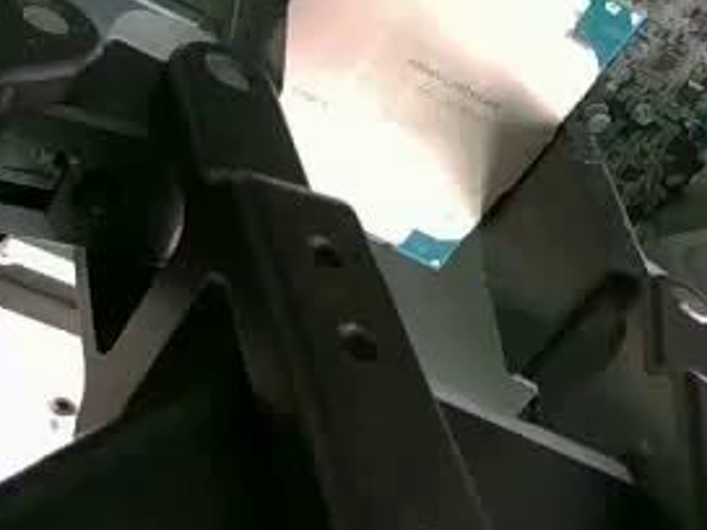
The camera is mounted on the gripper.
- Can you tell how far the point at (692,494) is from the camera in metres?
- ~0.090 m.
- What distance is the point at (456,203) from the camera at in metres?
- ~0.162 m.
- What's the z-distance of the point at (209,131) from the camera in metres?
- ~0.102 m.
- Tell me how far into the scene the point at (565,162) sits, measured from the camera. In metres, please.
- ~0.156 m.
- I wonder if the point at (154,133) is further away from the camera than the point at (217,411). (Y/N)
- Y.
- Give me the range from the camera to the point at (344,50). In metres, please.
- ~0.152 m.
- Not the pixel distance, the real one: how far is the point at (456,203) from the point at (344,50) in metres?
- ~0.030 m.
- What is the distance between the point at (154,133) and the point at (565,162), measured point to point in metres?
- ~0.072 m.
